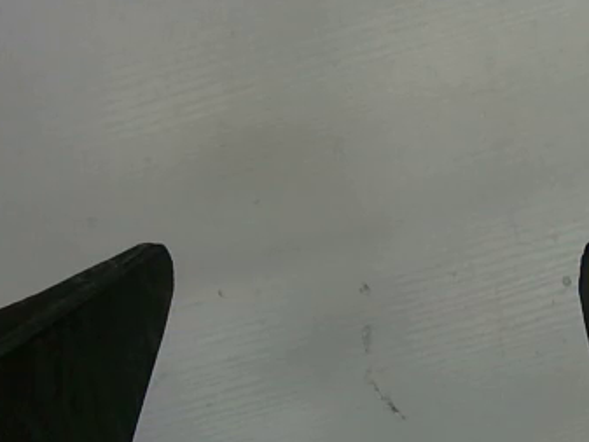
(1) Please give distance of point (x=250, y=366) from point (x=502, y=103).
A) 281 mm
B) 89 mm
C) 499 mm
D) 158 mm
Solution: D
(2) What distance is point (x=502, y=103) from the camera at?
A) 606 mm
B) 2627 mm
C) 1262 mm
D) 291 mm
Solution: D
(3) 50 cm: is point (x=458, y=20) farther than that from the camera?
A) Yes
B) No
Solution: B
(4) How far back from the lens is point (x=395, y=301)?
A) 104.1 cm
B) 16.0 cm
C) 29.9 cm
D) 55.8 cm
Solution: C
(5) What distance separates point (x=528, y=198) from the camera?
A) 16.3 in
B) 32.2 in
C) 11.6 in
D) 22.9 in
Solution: C
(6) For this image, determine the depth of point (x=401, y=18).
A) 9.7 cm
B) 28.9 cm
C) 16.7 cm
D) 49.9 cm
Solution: B
